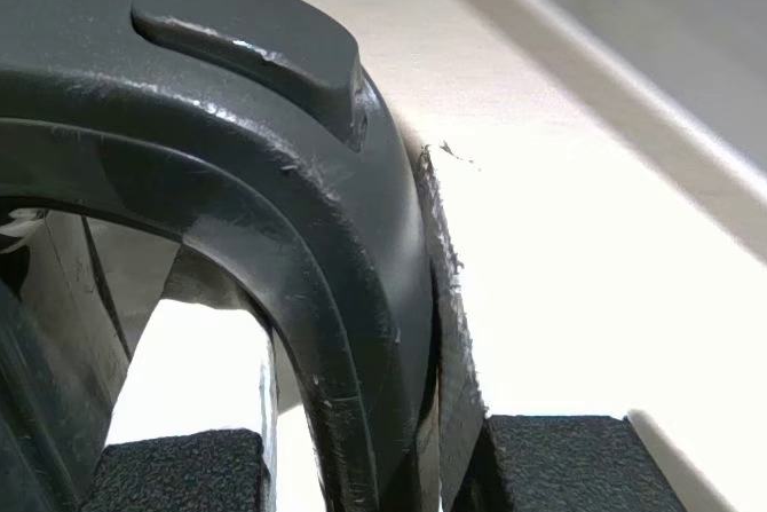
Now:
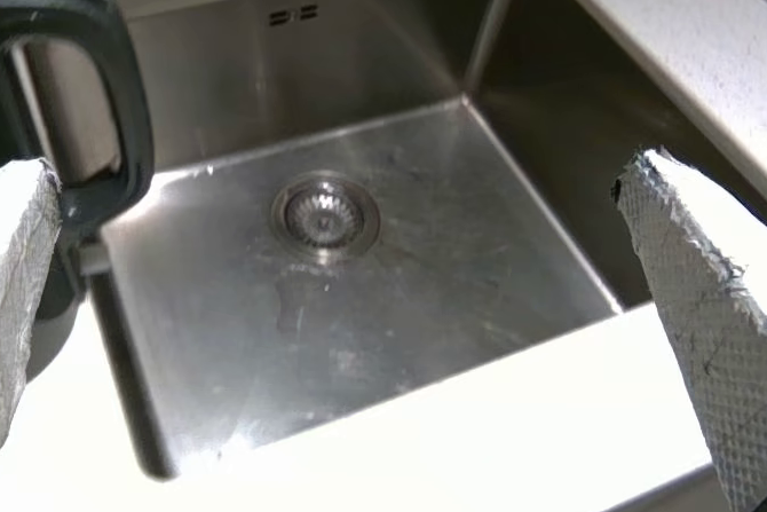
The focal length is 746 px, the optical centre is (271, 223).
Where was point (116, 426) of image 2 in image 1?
out of view
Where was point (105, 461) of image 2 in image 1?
out of view
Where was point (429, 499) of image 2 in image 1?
out of view
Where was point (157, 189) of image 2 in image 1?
out of view
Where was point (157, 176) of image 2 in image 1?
out of view
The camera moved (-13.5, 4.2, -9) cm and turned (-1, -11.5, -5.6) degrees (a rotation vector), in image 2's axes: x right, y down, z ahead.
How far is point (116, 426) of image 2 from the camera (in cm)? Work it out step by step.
In image 1: out of view, so can't triangulate
Depth by eye ≈ 42.6 cm
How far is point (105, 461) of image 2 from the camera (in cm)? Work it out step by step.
In image 1: out of view, so can't triangulate
Depth by eye ≈ 41.4 cm
